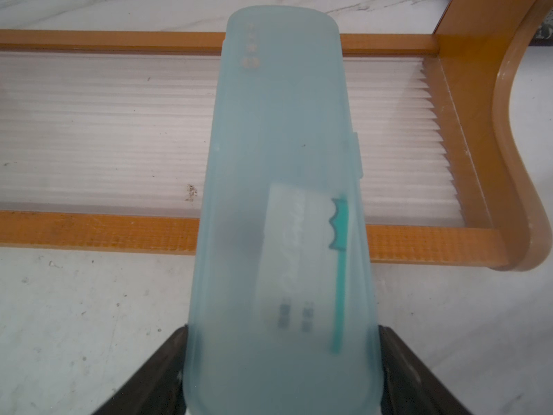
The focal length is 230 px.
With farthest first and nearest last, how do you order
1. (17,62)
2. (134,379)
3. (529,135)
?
(17,62), (529,135), (134,379)

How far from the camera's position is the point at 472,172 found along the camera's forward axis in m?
0.148

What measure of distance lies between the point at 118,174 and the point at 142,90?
0.079m

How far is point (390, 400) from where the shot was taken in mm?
77

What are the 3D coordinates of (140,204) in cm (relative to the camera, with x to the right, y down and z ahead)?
(-9.4, -0.2, 16.5)

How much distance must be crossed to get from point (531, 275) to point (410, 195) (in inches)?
3.35

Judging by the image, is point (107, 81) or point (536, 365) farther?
point (107, 81)

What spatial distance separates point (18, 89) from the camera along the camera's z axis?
211 mm

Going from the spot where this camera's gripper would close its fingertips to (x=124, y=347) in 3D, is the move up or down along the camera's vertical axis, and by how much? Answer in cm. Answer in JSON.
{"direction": "down", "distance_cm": 2.3}

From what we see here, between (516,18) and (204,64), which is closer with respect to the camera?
(516,18)

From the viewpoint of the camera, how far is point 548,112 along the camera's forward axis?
7.40 inches

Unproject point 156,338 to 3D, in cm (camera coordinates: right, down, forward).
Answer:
(-6.8, 7.0, 13.6)

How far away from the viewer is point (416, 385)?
0.215 ft

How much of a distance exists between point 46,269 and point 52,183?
0.190 feet

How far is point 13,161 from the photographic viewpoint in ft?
0.592

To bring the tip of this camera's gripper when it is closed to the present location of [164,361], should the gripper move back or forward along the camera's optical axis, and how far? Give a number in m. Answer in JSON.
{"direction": "back", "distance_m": 0.022}

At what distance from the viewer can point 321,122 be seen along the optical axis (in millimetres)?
116

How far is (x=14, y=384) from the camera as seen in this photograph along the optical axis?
13.1 cm

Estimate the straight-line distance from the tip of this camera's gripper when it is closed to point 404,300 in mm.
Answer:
85

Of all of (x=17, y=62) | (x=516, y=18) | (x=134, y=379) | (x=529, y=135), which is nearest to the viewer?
(x=134, y=379)

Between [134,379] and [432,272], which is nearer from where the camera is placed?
[134,379]

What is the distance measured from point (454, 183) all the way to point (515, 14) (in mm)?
90

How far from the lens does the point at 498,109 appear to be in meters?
0.135

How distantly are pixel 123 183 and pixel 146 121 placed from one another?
5.2 centimetres

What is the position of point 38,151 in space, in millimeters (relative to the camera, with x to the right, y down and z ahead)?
(-179, -40, 183)

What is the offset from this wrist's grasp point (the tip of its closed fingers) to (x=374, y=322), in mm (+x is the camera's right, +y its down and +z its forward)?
(31, -12, -13)

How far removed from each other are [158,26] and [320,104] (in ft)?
0.773
